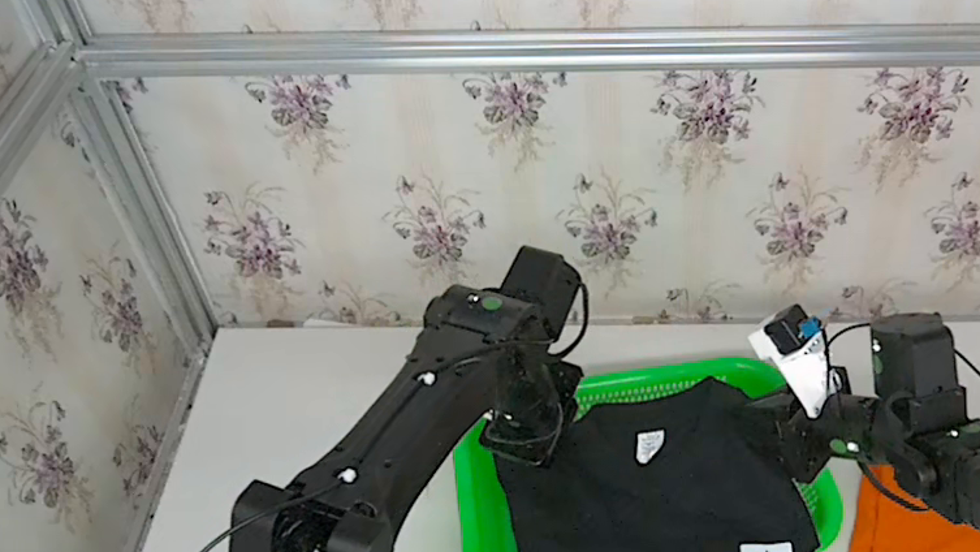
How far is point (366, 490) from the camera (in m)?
0.569
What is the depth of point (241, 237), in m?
1.175
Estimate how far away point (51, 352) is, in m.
0.963
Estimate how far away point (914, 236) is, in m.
1.185
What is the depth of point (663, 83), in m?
1.036
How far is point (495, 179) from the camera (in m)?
1.119
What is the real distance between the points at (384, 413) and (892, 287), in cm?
82.2
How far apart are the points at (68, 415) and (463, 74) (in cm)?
54.8
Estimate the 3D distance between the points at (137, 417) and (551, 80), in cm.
62.4
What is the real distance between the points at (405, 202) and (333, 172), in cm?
8.7
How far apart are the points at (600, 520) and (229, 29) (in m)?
0.632
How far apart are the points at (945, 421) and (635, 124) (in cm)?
52.5
